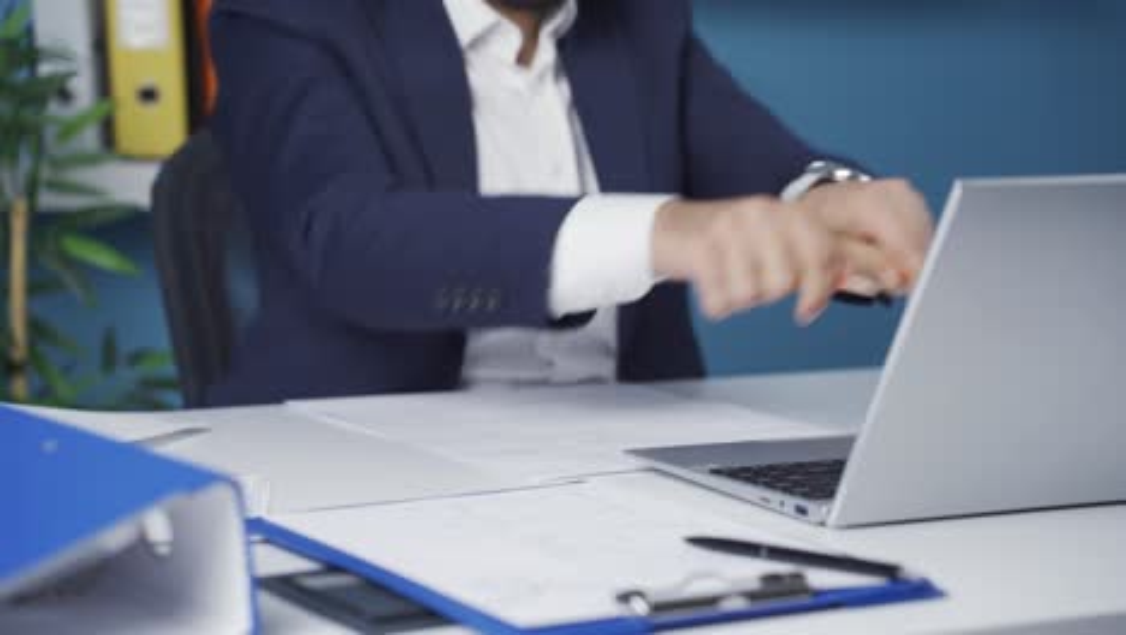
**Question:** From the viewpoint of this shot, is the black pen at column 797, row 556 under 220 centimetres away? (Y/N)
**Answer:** Y

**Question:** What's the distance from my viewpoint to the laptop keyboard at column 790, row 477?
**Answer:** 176 centimetres

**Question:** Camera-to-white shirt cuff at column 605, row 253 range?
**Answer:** 186 centimetres

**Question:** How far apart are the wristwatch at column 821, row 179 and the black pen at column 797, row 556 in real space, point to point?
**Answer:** 67 centimetres

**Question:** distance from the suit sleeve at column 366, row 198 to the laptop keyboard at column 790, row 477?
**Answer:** 40 centimetres

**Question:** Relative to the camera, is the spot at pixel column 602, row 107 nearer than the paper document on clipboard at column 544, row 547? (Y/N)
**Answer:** N

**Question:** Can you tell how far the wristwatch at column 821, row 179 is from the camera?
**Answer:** 220 centimetres

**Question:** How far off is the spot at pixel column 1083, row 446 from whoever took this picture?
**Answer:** 172 centimetres

